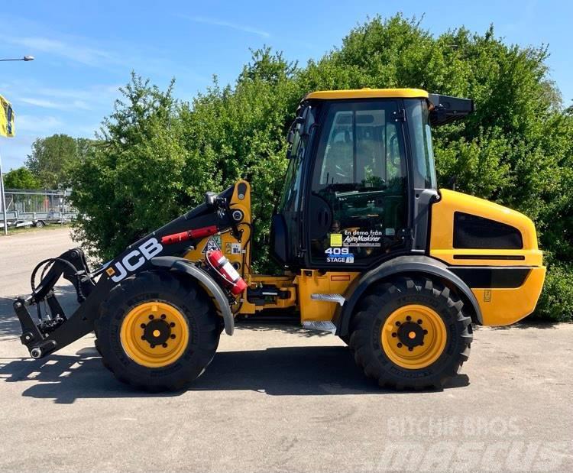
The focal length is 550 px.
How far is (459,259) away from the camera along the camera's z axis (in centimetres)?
532

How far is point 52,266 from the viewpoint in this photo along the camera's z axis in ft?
18.8

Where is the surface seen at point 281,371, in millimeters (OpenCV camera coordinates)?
(-52, 1422, 5816)

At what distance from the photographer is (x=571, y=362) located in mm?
6113

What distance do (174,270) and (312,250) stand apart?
4.39 ft

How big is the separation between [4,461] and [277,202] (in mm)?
3807

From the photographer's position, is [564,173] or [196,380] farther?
[564,173]

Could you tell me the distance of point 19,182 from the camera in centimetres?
4691

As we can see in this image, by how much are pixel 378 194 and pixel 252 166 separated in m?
3.04

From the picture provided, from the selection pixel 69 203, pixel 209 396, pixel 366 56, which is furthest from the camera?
pixel 366 56

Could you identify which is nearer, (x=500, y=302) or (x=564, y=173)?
(x=500, y=302)

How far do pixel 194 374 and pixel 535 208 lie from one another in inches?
226

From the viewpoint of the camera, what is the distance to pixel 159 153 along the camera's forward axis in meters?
8.07

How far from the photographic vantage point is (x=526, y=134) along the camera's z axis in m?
8.67

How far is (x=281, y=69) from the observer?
14195mm

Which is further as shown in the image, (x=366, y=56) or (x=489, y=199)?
(x=366, y=56)

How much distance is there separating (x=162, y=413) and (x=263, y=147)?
4495 mm

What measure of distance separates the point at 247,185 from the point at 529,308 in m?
3.01

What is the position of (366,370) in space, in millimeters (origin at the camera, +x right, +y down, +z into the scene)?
(741, 1241, 5133)

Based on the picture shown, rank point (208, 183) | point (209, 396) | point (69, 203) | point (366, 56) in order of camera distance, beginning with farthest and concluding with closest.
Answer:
point (366, 56) → point (69, 203) → point (208, 183) → point (209, 396)

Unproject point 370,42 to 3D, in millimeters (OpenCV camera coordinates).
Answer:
(2016, -4676, 13328)

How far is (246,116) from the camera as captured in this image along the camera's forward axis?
8383 millimetres

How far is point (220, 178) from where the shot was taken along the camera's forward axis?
8008 mm
